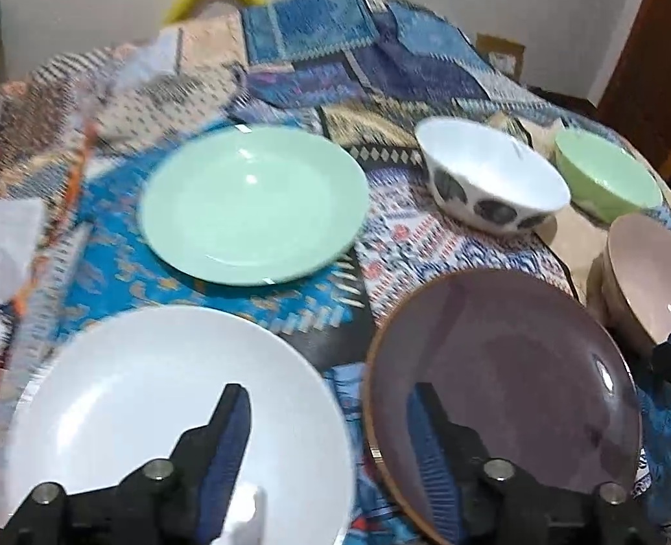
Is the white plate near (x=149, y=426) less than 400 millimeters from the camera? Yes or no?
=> yes
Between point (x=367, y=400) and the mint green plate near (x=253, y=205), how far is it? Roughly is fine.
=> 183 millimeters
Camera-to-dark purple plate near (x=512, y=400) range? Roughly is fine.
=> 208 millimeters
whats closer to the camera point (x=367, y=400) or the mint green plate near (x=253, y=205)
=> point (x=367, y=400)
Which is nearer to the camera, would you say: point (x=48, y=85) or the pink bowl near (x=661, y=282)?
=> the pink bowl near (x=661, y=282)
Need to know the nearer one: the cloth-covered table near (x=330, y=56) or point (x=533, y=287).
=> point (x=533, y=287)
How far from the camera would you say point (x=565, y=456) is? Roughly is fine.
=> 184 millimeters
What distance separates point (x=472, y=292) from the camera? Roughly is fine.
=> 244 millimeters
